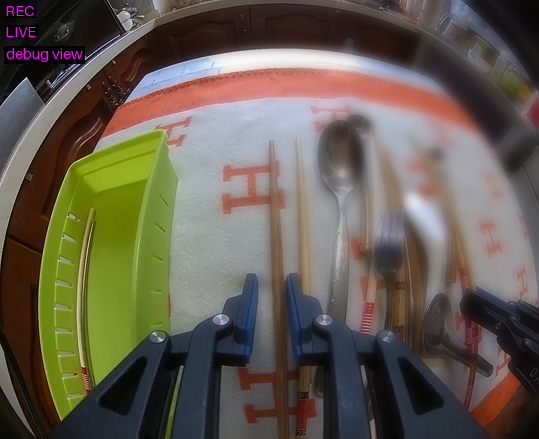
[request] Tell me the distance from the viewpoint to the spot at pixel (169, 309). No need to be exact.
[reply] 0.12 metres
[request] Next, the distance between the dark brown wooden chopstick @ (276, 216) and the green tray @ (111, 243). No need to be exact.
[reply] 0.14 metres
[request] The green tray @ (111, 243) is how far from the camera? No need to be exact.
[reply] 0.14 metres
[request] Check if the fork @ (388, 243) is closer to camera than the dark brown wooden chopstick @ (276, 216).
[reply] yep
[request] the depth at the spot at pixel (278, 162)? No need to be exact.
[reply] 0.16 metres
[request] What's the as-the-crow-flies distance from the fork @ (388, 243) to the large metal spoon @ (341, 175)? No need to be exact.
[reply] 0.06 metres
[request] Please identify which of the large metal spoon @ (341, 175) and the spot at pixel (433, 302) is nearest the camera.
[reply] the spot at pixel (433, 302)
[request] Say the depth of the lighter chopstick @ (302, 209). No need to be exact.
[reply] 0.14 metres
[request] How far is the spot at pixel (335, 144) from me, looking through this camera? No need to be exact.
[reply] 0.15 metres
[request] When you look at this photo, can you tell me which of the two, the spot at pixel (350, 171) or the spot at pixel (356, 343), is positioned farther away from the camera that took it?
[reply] the spot at pixel (350, 171)
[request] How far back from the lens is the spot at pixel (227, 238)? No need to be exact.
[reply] 0.14 metres
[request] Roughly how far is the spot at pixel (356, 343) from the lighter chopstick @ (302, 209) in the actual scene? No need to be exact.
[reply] 0.10 metres
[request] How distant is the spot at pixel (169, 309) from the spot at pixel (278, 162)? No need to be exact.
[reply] 0.14 metres
